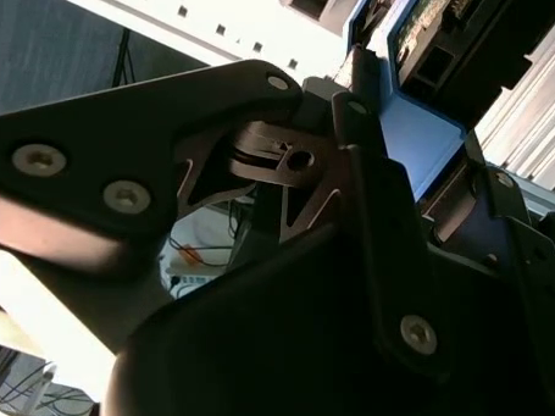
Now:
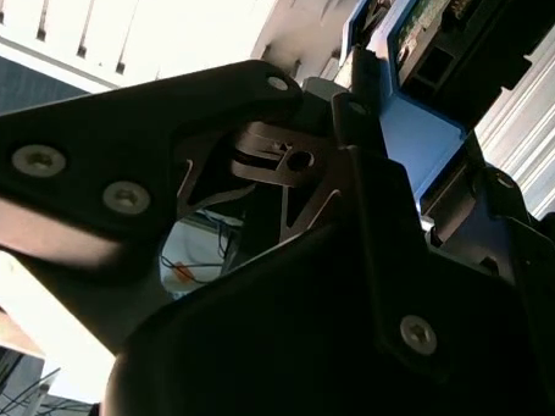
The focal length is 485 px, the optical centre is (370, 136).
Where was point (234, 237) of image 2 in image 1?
[246, 215]
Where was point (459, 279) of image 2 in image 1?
on the gripper
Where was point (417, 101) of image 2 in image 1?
moved
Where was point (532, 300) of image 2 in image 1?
on the gripper
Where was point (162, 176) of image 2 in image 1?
on the gripper
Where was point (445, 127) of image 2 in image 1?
moved
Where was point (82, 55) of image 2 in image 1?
out of view
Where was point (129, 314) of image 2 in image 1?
on the gripper
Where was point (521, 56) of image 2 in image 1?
on the gripper
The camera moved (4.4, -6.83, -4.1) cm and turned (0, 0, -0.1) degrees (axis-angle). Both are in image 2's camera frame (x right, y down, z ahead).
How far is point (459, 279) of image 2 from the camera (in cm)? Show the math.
Same point in image 1: it moves with the camera, so can't triangulate
Depth ≈ 8.5 cm
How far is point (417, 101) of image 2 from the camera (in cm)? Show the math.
Same point in image 1: it moved, so can't triangulate
Depth ≈ 13.1 cm
